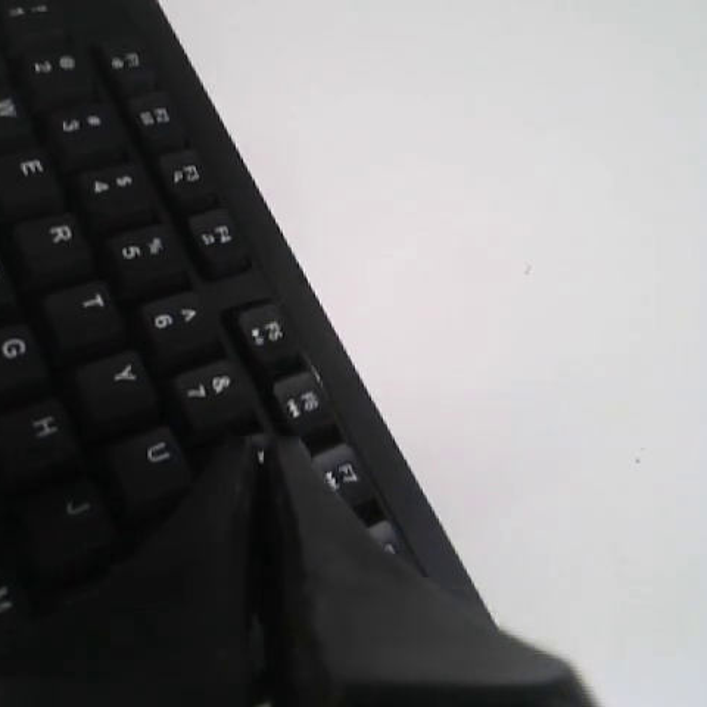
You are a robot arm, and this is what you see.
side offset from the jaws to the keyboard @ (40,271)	4.8 cm to the left
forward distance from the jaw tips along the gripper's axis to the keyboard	5.5 cm
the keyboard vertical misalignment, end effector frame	2.8 cm up
